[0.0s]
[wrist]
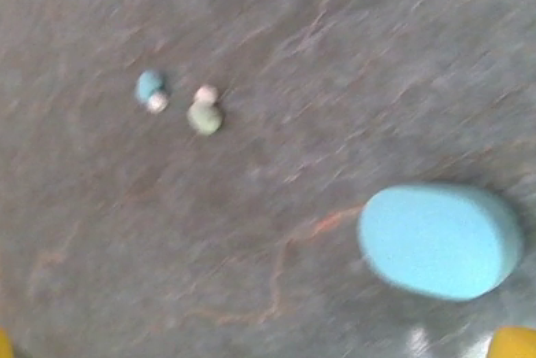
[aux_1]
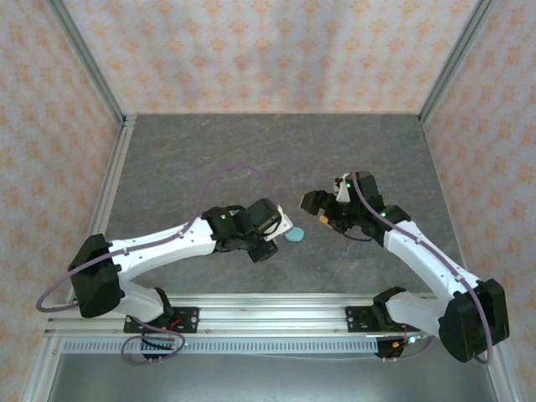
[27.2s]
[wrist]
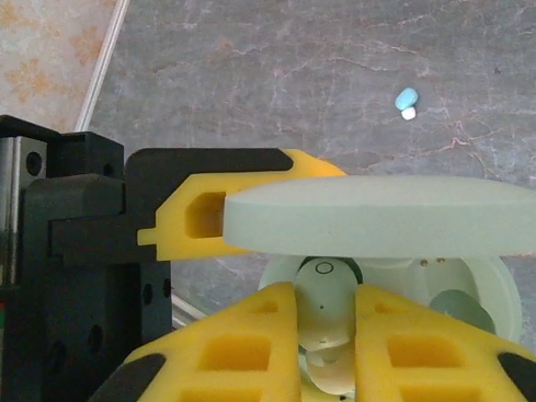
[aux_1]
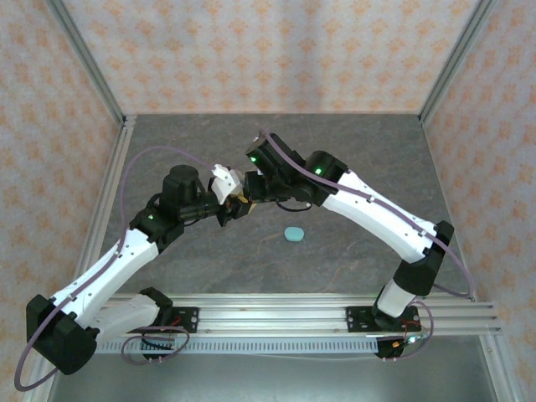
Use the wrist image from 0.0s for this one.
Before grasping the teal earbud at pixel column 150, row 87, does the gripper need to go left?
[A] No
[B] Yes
[B]

